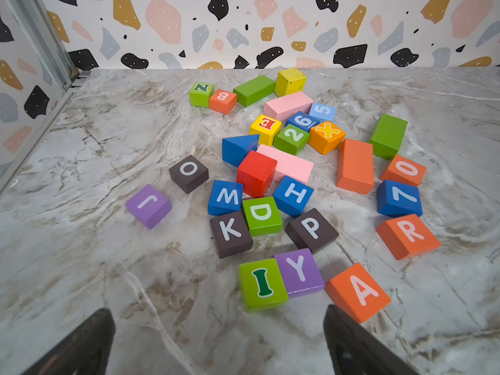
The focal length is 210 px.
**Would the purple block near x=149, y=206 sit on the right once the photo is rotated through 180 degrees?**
Yes

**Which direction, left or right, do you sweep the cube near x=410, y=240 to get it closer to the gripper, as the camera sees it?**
Left

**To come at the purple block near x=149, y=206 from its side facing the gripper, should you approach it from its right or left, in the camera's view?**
Right

